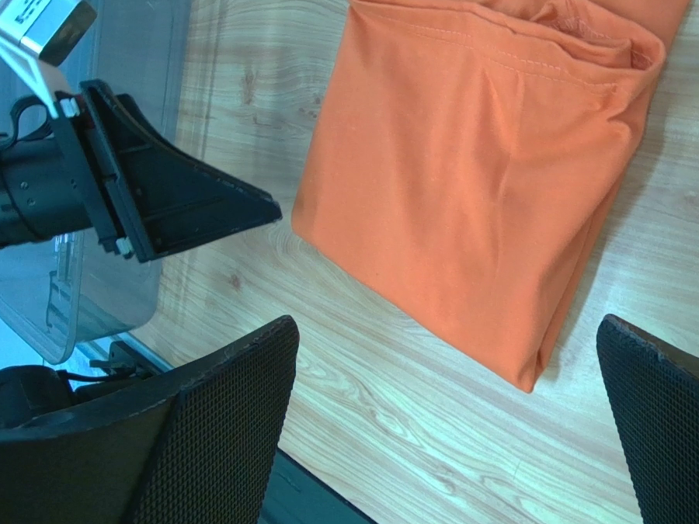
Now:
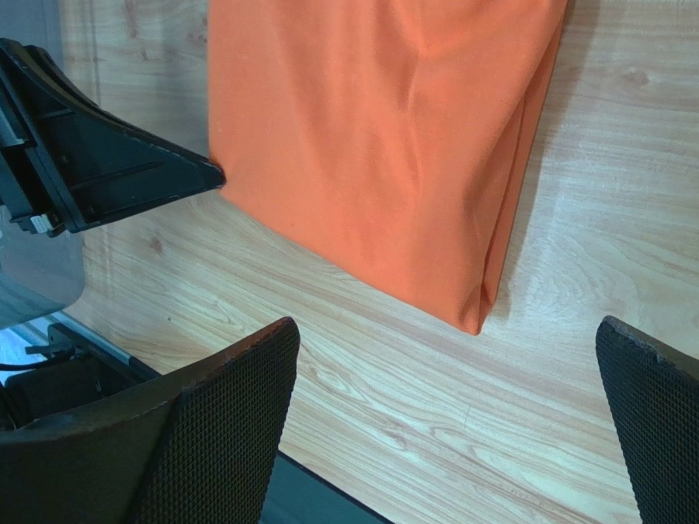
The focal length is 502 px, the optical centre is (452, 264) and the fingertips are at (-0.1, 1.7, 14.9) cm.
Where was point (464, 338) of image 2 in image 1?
[522, 398]
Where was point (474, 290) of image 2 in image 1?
[532, 355]
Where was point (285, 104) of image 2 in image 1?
[387, 178]
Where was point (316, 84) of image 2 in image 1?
[416, 163]
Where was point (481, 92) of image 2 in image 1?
[565, 197]
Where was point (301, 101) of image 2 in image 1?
[401, 174]
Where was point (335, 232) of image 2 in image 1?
[415, 289]
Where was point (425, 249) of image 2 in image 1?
[502, 317]
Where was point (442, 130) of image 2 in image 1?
[525, 221]
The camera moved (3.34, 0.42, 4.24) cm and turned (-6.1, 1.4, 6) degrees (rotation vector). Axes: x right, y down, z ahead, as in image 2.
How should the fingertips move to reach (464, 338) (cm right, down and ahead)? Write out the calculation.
Match in image 1: (522, 398)
Lens distortion: small
With the camera's turn undone = (522, 398) rotated by (6.1, -1.4, -6) degrees = (519, 335)
Shift in x = 519 - 464 = 55 px
Pixels from centre = 519 - 452 = 67 px
Depth = (focal length * move right - pixels from centre * move ahead) / shift = (502 * 3.34 - 67 * 4.24) / 55 = (1676.68 - 284.08) / 55 = 1392.6 / 55 = 25.3 cm
Right of the camera = (x - centre x) * depth / focal length = (464 - 452) * 25.3 / 502 = 0.6 cm
Down from the camera = (y - centre y) * depth / focal length = (338 - 264) * 25.3 / 502 = 3.7 cm
From the fingertips = (right, down, depth) - fingertips = (0.6, 3.7, 25.3) - (-0.1, 1.7, 14.9) = (0.7, 2.0, 10.4) cm
Would closing now pinch that exact spot? no
